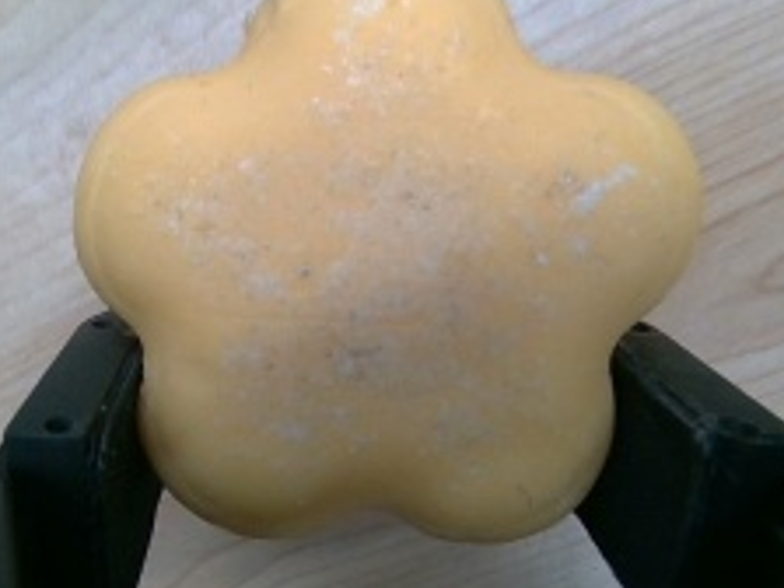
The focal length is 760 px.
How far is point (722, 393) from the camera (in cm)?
7.6
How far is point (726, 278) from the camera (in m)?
0.12
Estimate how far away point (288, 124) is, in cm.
7.5
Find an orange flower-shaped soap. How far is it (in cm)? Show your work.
Location: (390, 208)
Endpoints: (141, 93), (606, 442)
Size in the image = sqrt((606 - 141)^2 + (442 - 93)^2) = 581 px
True size ≈ 6.2 cm
Depth = focal length * true size / size in the image = 760 * 6.2 / 581 = 8.1 cm
